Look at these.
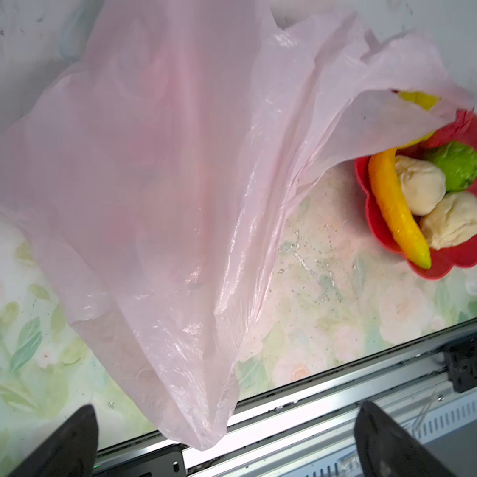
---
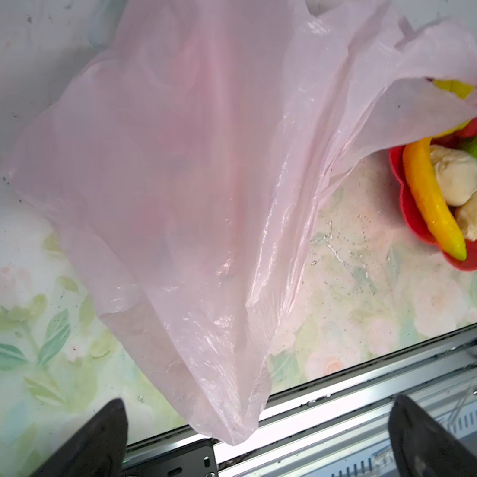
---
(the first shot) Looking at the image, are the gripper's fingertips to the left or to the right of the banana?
left

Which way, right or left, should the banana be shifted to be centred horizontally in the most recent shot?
left

